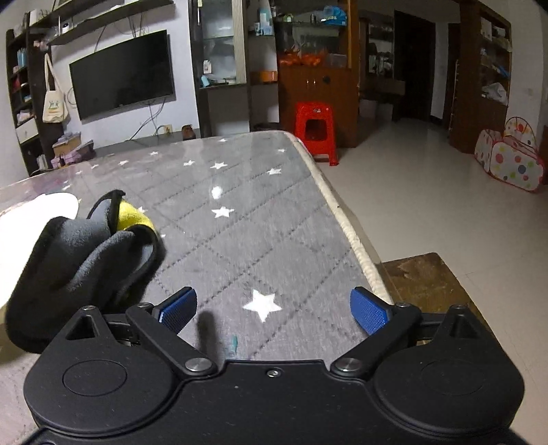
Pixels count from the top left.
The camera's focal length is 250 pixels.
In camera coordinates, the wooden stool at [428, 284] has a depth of 0.47 meters.
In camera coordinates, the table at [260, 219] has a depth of 0.25 meters.
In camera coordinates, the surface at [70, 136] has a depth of 1.79 meters.
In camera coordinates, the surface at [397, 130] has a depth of 3.17 meters.
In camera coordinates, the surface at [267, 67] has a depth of 1.81 meters.
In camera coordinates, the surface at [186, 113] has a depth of 2.04 meters.
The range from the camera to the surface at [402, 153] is 2.35 meters.
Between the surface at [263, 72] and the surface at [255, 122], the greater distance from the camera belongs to the surface at [255, 122].
